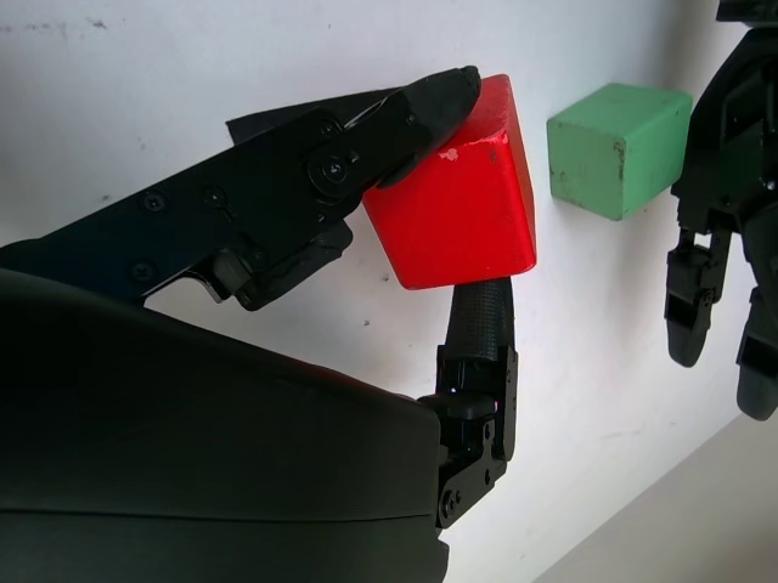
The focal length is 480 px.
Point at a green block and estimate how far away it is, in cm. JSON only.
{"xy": [616, 146], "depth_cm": 21.6}
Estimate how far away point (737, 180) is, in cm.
22.8
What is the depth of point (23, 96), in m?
0.131
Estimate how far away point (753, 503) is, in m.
0.892
